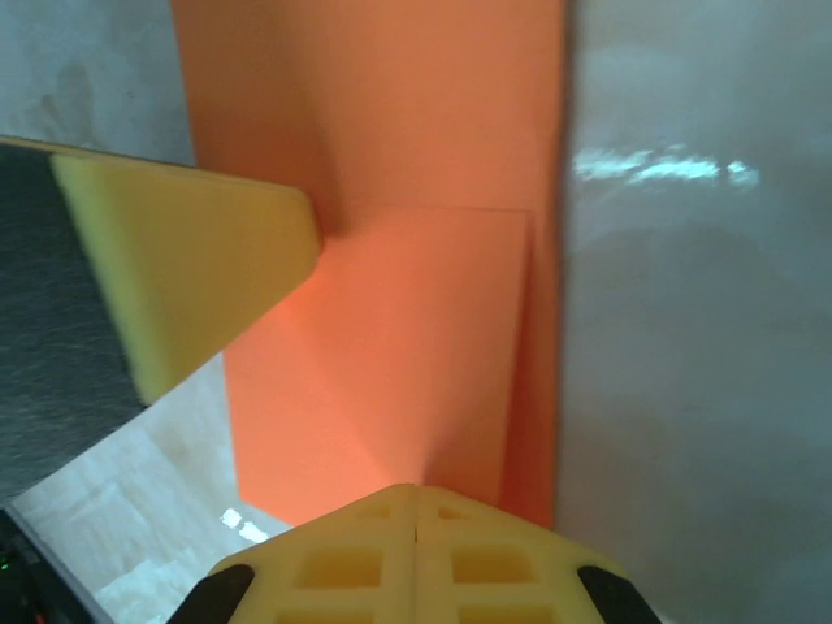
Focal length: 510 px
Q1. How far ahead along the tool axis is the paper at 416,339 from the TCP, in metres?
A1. Approximately 0.018 m.

